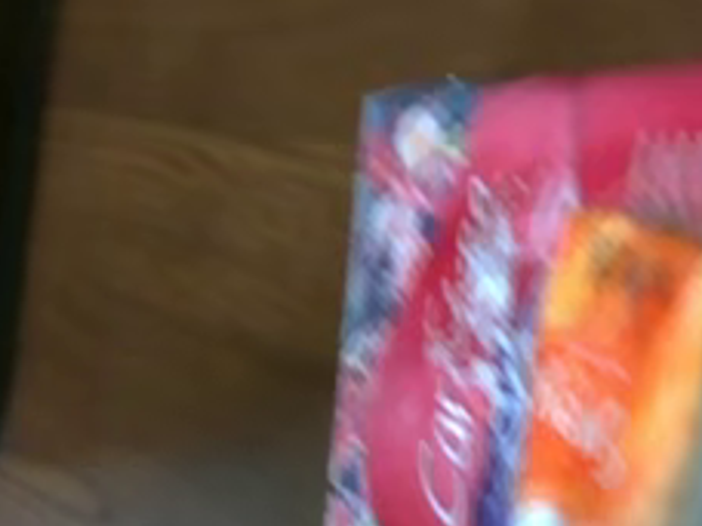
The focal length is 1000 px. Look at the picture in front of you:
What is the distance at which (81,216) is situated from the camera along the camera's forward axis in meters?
0.47

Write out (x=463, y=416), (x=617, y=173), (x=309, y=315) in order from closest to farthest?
(x=617, y=173), (x=463, y=416), (x=309, y=315)

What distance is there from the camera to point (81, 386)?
46.5 cm

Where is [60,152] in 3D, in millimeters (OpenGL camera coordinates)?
(-131, 50, -492)

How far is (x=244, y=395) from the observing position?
375 millimetres

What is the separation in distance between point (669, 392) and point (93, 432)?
0.35 metres

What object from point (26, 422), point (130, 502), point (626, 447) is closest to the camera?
point (626, 447)

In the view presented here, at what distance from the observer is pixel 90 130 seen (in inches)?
18.56

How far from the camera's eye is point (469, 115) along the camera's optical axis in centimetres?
22.6

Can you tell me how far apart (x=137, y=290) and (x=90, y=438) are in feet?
0.24

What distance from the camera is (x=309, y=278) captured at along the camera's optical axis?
1.156 feet

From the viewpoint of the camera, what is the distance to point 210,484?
38.8 centimetres

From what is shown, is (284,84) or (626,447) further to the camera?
(284,84)

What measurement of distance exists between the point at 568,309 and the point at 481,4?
16.6cm

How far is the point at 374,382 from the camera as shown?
24.3 centimetres

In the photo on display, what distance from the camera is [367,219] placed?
25.0cm

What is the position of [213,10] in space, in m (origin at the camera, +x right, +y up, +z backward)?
(-0.051, 0.098, -0.406)

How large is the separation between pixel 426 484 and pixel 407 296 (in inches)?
1.71

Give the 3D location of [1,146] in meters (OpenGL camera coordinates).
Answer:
(-0.159, 0.054, -0.502)

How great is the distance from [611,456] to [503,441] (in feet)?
0.20

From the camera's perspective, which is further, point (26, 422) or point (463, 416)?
point (26, 422)

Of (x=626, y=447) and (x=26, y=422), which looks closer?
(x=626, y=447)

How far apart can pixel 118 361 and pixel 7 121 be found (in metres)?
0.14
